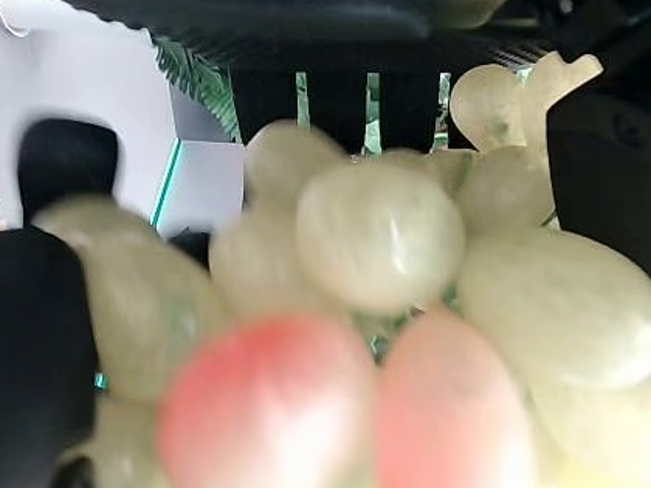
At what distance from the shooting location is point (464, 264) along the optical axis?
65 mm

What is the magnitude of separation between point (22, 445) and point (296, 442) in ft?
0.103

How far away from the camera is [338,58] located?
0.257 feet

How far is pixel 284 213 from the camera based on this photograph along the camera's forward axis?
7.3 cm

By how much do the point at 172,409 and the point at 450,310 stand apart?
4.0cm

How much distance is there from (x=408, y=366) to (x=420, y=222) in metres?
0.019

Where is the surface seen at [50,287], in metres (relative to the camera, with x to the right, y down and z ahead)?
(-0.037, 0.006, 0.068)

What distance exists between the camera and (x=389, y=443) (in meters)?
0.062

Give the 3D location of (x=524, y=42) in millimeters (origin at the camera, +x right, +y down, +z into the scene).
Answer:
(29, -29, 64)

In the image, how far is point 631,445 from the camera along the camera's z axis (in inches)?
2.46

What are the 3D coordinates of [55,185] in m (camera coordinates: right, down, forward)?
(-0.048, -0.011, 0.087)

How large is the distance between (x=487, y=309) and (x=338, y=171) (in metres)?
0.028

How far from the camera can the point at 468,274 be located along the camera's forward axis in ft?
0.211

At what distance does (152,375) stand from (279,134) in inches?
1.64

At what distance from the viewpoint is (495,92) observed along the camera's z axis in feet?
0.289

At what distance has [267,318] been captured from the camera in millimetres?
68

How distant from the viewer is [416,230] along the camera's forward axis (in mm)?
61
